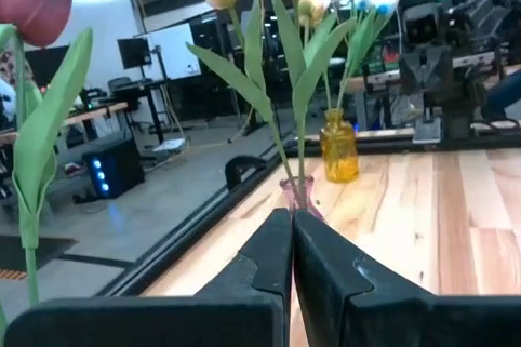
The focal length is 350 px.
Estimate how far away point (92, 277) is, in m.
2.176
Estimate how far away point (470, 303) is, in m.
0.035
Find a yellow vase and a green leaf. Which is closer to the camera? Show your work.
Yellow vase: pixel (338, 145), depth ~ 62.5 cm
Green leaf: pixel (216, 63), depth ~ 30.1 cm
Compare the depths: 30.1 < 62.5
Closer to the camera: green leaf
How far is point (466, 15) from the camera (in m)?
0.512
